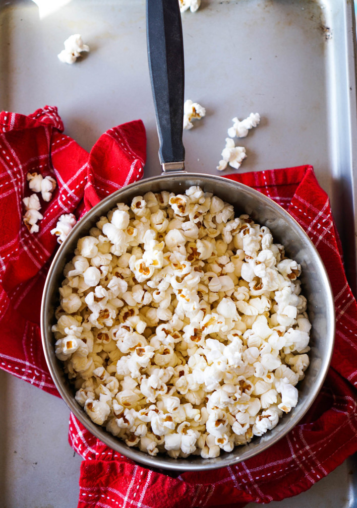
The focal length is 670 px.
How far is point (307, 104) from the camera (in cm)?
54.4
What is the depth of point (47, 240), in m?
0.502
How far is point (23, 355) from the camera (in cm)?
49.2
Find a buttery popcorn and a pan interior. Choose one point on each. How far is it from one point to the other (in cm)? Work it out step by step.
Buttery popcorn: pixel (182, 324), depth ≈ 47.8 cm
Pan interior: pixel (293, 250), depth ≈ 49.0 cm
Offset across the image ≈ 9.7 cm
Depth offset = 49.0 - 47.8 = 1.2 cm
Straight-line distance = √(offset across the image² + depth offset²) = √(9.7² + 1.2²) = 9.8 cm
